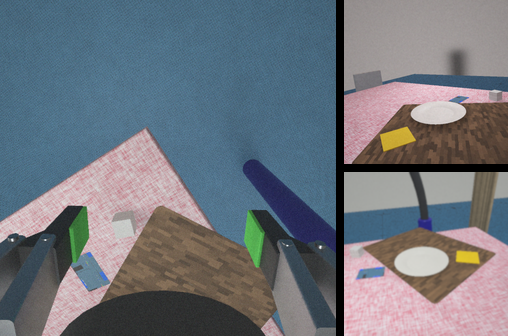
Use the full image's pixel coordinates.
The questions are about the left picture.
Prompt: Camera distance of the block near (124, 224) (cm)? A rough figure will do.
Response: 48cm

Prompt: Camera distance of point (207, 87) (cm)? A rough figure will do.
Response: 115cm

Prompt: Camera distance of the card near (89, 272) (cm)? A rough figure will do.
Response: 56cm

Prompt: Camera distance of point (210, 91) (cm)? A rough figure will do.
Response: 115cm

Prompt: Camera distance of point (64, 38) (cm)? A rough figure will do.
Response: 110cm

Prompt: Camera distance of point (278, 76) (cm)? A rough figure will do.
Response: 113cm

